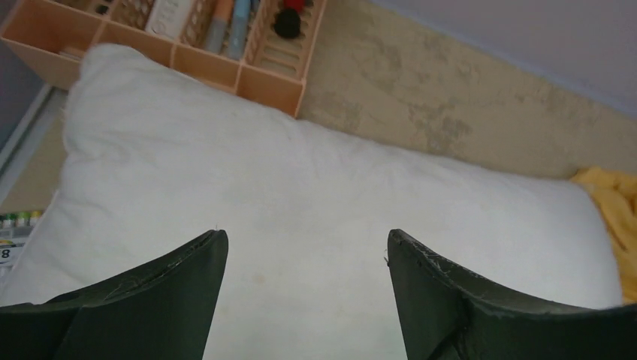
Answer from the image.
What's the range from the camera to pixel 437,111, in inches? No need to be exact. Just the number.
22

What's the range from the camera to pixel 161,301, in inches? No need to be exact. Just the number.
3

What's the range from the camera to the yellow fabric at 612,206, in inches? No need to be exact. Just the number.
20

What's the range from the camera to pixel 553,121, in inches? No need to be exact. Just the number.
25

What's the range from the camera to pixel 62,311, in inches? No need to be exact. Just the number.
2

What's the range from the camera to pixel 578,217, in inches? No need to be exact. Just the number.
14

